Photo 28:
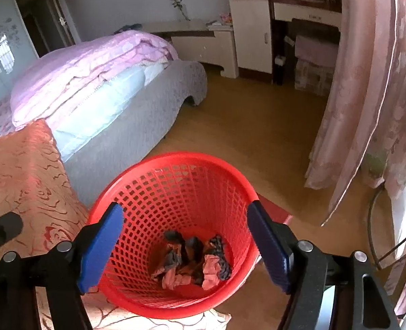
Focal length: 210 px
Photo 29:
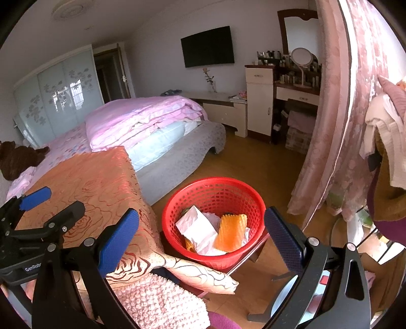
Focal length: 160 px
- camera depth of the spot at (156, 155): 1.035 metres
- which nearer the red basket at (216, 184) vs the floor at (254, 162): The red basket
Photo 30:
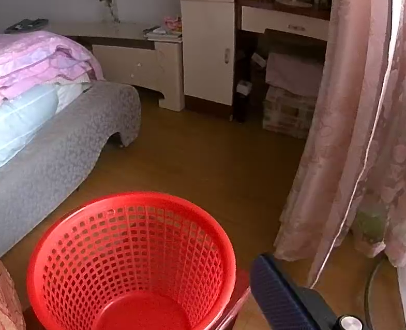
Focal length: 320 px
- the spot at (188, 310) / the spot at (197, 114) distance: 1.404 metres
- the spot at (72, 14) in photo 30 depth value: 2.212 metres
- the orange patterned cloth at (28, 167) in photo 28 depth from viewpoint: 0.248 metres
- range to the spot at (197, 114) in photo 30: 1.740 metres
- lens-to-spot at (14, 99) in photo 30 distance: 0.913 metres
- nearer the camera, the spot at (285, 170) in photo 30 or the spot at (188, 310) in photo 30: The spot at (188, 310) in photo 30
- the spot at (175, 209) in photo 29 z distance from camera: 0.343 metres
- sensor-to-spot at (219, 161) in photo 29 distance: 1.365 metres
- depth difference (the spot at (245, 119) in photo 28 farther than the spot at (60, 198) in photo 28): 0.902 metres
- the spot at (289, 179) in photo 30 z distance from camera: 1.316 metres
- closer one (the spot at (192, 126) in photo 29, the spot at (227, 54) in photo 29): The spot at (192, 126) in photo 29
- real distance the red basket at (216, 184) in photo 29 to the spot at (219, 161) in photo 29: 0.997 metres
